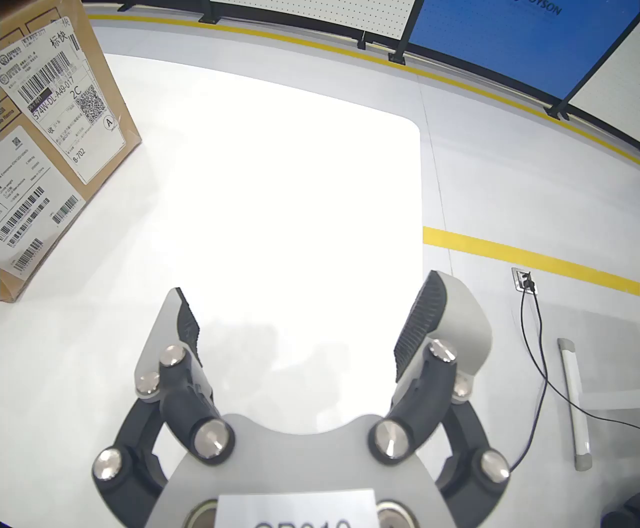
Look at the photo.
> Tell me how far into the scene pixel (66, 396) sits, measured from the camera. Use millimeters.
171
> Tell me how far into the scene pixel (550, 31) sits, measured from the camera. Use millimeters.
1531
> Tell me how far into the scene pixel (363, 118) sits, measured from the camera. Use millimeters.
379
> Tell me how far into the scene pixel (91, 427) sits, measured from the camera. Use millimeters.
166
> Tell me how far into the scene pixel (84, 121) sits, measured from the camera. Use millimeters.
214
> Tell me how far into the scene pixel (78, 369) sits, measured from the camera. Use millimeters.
181
